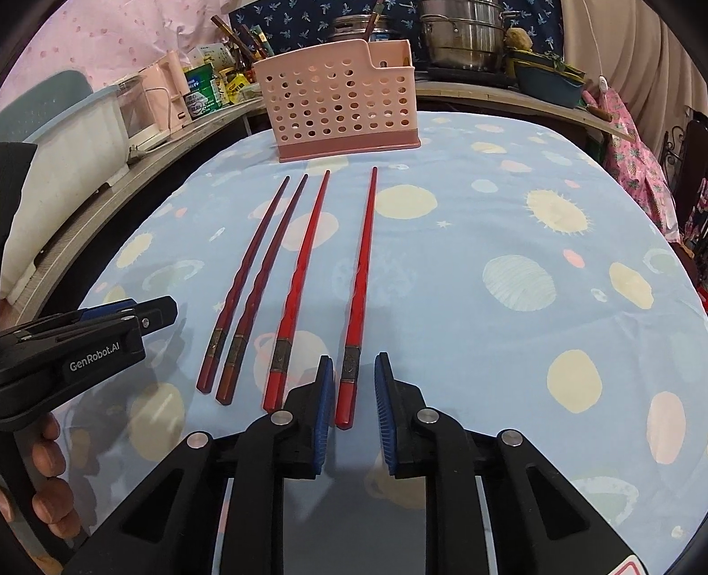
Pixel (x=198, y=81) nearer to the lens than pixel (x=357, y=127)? No
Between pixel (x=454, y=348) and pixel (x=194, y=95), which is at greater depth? Pixel (x=194, y=95)
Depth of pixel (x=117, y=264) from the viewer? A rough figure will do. ~25 centimeters
